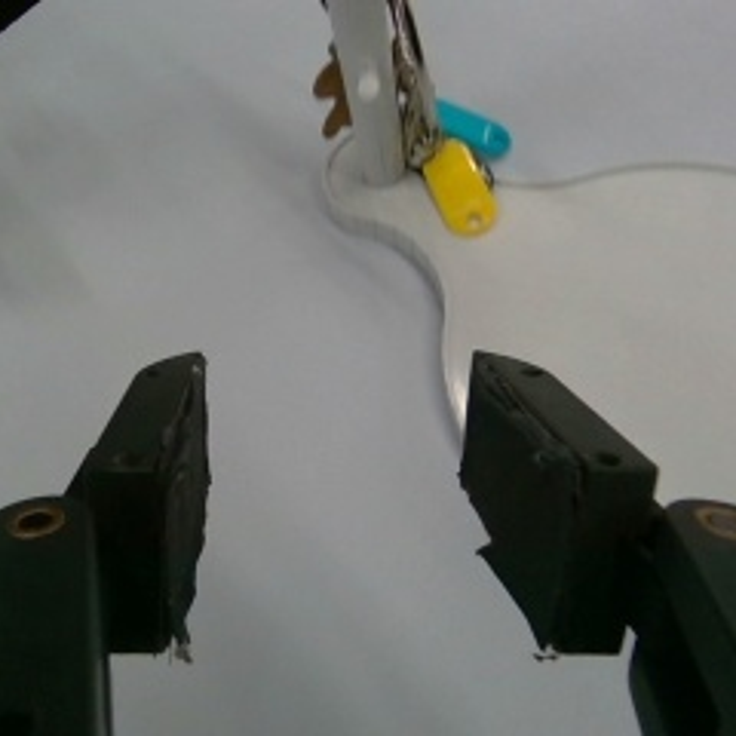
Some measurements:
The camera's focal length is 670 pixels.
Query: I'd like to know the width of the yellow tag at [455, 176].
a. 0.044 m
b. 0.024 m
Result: b
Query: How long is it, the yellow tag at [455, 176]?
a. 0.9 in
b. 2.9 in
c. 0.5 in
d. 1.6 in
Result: d
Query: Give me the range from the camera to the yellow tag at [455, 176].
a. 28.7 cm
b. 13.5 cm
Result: a
